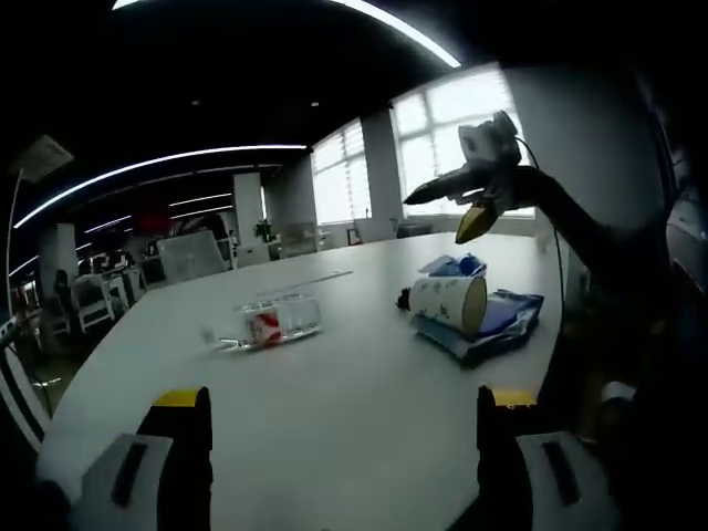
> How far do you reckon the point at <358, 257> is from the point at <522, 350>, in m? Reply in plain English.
About 0.814 meters apart.
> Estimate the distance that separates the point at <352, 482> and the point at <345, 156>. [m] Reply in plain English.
roughly 4.441 meters
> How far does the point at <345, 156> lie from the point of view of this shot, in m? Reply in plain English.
3.856 meters, roughly.
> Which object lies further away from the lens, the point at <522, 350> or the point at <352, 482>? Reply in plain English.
The point at <522, 350> is the more distant one.
